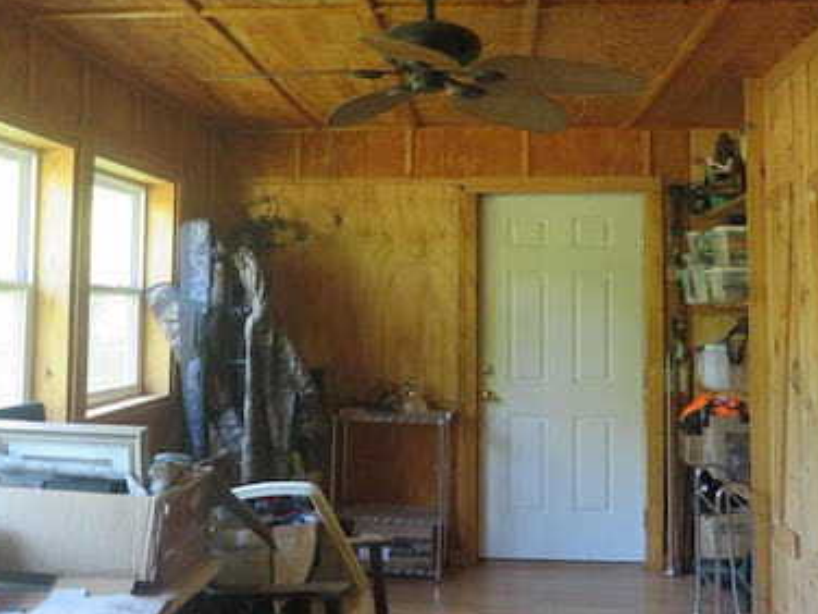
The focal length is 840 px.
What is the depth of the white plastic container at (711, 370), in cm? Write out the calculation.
Endpoints: (713, 342), (713, 391)
True span ≈ 24.3 cm
Apparent span = 391 - 342 = 49 px
Depth = focal length * true span / apparent span = 840 * 24.3 / 49 = 416.6 cm
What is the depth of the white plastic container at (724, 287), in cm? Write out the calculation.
Endpoints: (707, 285), (748, 285)
True span ≈ 19.7 cm
Apparent span = 748 - 707 = 41 px
Depth = focal length * true span / apparent span = 840 * 19.7 / 41 = 403.6 cm
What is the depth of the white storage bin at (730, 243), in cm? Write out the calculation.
Endpoints: (730, 224), (730, 266)
True span ≈ 20.0 cm
Apparent span = 266 - 224 = 42 px
Depth = focal length * true span / apparent span = 840 * 20.0 / 42 = 400.0 cm
